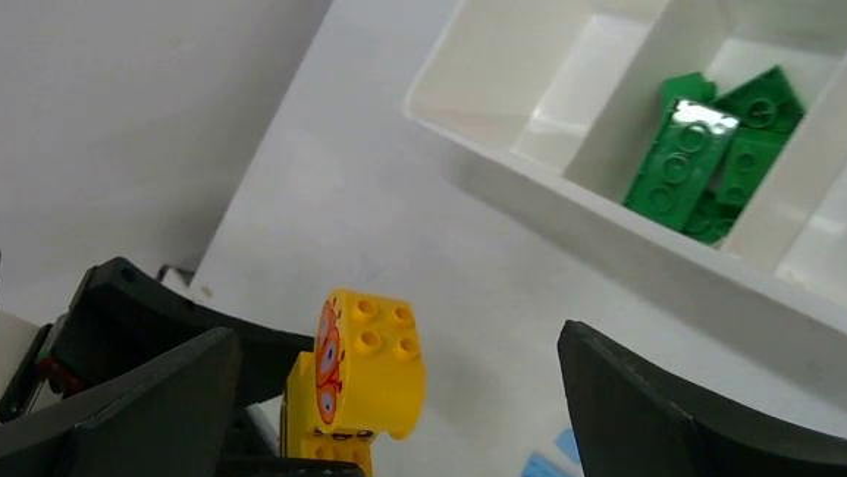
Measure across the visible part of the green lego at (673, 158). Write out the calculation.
True size ≈ 3.0 cm
Edge pixels: (652, 147), (709, 177)
Apparent size = sqrt((709 - 652)^2 + (177 - 147)^2) = 64 px
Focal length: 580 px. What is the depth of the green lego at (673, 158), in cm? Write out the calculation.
Depth = focal length * true size / apparent size = 580 * 3.0 / 64 = 27.2 cm
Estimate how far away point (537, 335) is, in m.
0.34
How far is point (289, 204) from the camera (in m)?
0.58
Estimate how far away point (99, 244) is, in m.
0.68
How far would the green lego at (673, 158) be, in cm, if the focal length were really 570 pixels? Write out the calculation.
Depth = focal length * true size / apparent size = 570 * 3.0 / 64 = 26.7 cm
